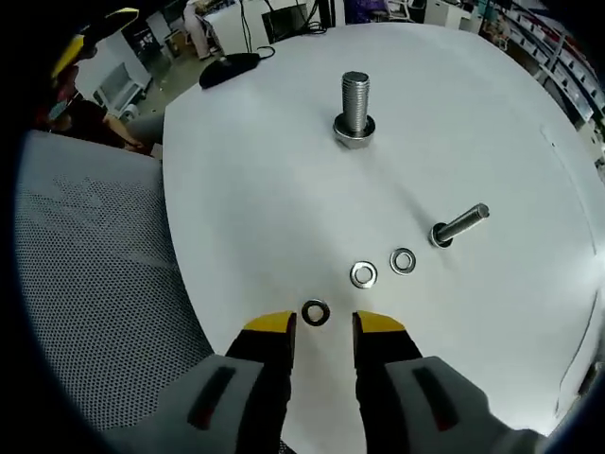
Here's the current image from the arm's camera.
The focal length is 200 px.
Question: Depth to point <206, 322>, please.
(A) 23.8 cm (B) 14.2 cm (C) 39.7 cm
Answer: (B) 14.2 cm

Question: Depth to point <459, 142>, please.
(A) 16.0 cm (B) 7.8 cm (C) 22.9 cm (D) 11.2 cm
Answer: (A) 16.0 cm

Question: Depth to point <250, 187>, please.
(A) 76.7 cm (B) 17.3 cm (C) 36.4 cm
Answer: (B) 17.3 cm

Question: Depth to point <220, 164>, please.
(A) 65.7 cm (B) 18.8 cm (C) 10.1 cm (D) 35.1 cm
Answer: (B) 18.8 cm

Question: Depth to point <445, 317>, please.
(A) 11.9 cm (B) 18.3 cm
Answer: (A) 11.9 cm

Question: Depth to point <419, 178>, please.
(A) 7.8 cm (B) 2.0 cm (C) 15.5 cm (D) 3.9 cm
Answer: (C) 15.5 cm

